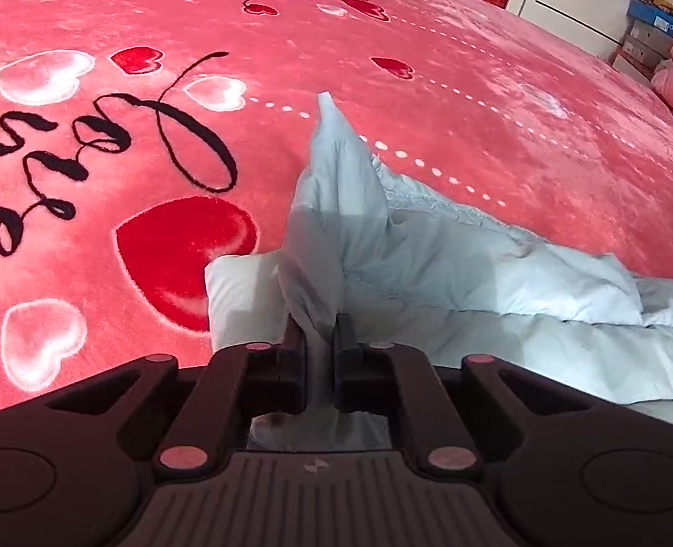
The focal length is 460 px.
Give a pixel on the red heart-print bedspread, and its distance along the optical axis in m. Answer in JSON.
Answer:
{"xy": [408, 102], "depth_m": 0.432}

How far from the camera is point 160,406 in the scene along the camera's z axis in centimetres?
8.3

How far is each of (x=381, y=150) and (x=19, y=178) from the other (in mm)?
268

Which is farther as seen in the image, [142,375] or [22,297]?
[22,297]

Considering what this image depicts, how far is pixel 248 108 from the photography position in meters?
0.344

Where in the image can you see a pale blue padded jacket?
[501, 293]

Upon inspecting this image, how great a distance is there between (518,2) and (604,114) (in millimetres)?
1795

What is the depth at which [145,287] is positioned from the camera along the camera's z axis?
21.2 cm

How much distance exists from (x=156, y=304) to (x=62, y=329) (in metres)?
0.048

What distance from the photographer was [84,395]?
7.8 cm

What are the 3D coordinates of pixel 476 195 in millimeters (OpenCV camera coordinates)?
(115, -62, 360)

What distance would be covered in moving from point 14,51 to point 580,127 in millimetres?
699

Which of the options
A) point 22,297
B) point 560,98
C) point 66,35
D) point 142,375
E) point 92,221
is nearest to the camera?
point 142,375

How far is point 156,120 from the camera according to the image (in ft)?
1.002

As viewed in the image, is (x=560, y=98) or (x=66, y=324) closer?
(x=66, y=324)

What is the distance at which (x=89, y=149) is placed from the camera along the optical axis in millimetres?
264

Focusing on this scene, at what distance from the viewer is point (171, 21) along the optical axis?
425 mm

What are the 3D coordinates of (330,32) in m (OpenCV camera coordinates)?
(-0.006, -0.296, 0.514)

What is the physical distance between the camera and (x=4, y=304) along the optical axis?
6.99 inches
